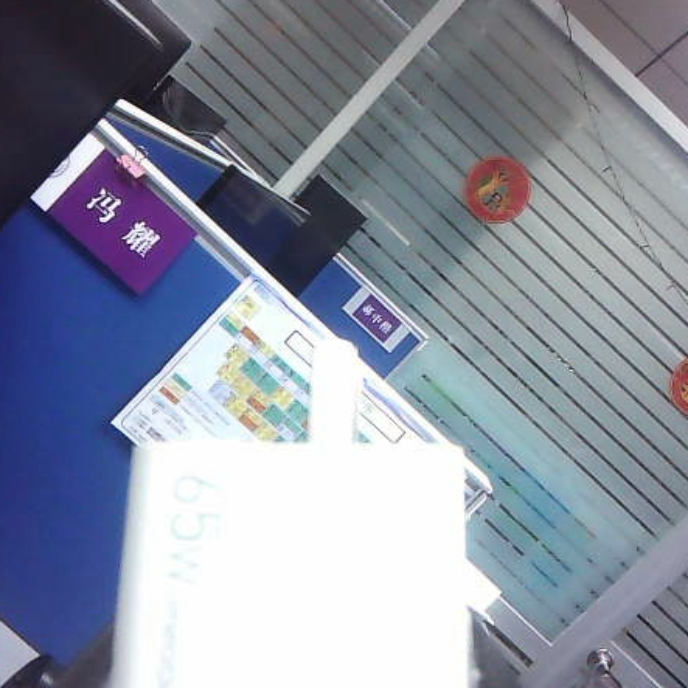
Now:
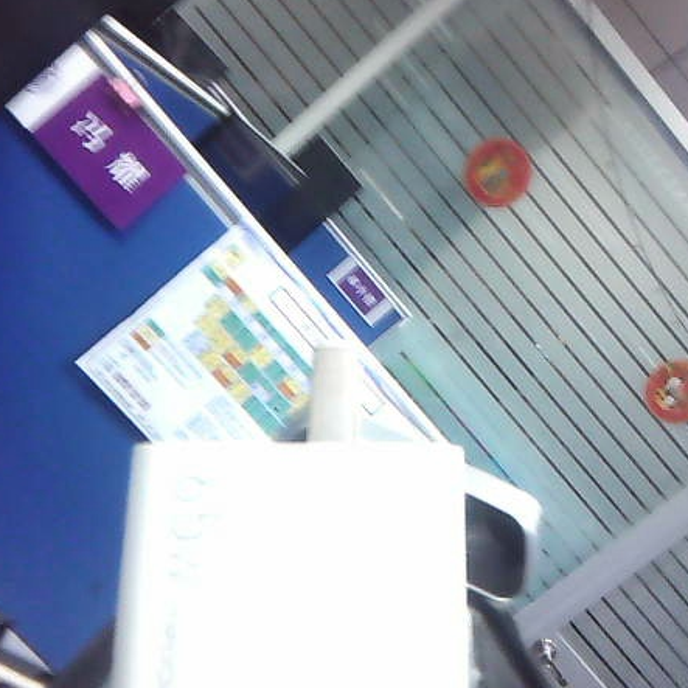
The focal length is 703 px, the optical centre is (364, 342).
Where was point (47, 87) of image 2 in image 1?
[62, 172]
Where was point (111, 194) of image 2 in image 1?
[128, 262]
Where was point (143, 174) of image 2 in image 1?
[156, 240]
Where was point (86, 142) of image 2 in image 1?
[101, 216]
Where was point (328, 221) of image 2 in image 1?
[337, 255]
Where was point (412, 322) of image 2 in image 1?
[430, 344]
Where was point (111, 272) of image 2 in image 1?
[135, 335]
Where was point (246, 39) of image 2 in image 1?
[240, 90]
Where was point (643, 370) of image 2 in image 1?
[666, 368]
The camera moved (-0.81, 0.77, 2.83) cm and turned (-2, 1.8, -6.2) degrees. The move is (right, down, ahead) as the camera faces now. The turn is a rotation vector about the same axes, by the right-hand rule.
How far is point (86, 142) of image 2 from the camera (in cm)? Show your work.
In image 1: (101, 216)
Lens distortion: small
Corrected for the turn = (101, 216) rotated by (2, -1.8, 6.2) degrees = (90, 159)
Parallax in y = 159 − 142 = 17 px
Pixels from centre = 159 − 342 = -183 px
Depth = (focal length × move down − pixels from centre × move ahead) ÷ parallax = (703 × 0.77 − (-183) × 2.83) ÷ 17 = (541.31 − (-517.89)) ÷ 17 = 1059.2 ÷ 17 = 62.3 cm
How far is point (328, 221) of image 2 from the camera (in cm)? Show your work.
In image 1: (337, 255)
Lens distortion: small
Corrected for the turn = (337, 255) rotated by (2, -1.8, 6.2) degrees = (326, 226)
Parallax in y = 226 − 221 = 5 px, too small to triangulate
Depth by eye ≈ 178.9 cm
